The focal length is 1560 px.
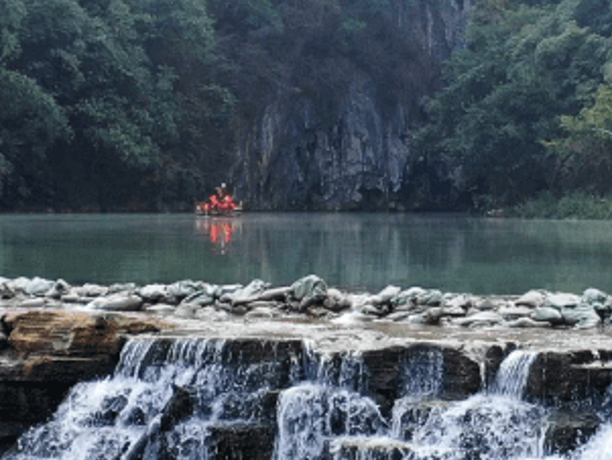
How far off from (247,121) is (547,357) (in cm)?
3973

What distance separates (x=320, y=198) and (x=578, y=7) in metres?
11.5

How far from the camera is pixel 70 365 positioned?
910 cm

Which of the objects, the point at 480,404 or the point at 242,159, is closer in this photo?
the point at 480,404

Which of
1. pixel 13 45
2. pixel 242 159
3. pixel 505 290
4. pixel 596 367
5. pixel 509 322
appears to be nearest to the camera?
pixel 596 367

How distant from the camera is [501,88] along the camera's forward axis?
139 ft

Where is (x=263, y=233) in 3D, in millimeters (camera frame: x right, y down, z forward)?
(-733, 51, 28463)

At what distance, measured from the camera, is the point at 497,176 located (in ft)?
140

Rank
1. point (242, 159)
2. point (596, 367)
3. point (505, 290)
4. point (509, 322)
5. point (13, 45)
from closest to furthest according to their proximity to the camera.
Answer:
1. point (596, 367)
2. point (509, 322)
3. point (505, 290)
4. point (13, 45)
5. point (242, 159)

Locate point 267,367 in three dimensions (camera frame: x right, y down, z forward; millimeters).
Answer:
(-198, 741, 8615)

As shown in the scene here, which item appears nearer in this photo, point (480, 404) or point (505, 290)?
point (480, 404)

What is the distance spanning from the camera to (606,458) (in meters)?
7.43

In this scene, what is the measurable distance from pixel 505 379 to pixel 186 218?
2942 centimetres

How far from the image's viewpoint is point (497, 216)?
3979cm

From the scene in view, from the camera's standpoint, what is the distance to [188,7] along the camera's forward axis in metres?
44.3

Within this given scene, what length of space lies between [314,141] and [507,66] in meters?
8.19

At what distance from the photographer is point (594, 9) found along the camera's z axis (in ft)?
136

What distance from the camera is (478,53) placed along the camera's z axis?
45.1m

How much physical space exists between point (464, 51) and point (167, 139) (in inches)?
364

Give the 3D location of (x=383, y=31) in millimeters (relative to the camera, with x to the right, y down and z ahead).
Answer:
(2511, -6445, 50927)

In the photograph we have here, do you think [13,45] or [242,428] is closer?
[242,428]

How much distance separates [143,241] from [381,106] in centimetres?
2695

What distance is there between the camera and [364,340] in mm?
8963
